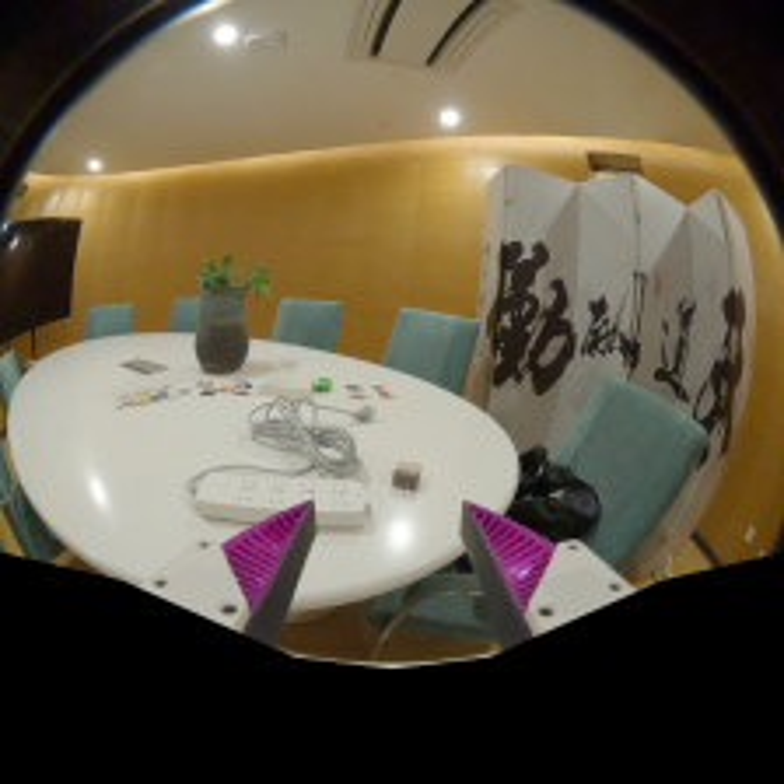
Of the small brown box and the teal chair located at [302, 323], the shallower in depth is the small brown box.
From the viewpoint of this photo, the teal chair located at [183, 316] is one hundred seventy-nine centimetres away.
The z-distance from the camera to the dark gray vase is eighty-five centimetres.
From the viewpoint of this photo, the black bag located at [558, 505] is fifty-three centimetres away.
